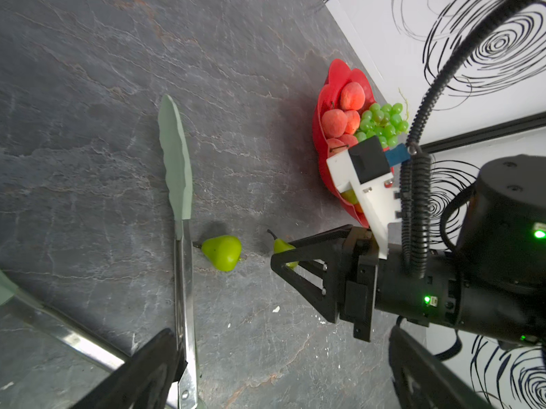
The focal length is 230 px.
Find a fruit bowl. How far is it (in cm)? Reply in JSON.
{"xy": [341, 75], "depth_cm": 36.7}
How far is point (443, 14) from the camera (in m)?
0.48
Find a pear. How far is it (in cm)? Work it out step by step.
Location: (220, 249)
Edges: (214, 237), (236, 264)
Span in the image = sqrt((236 - 214)**2 + (264 - 237)**2) = 35 px
Actual span ~ 3.0 cm
Depth = focal length * actual span / span in the image = 230 * 3.0 / 35 = 19.7 cm
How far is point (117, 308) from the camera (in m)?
0.16
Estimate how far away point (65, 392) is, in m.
0.14
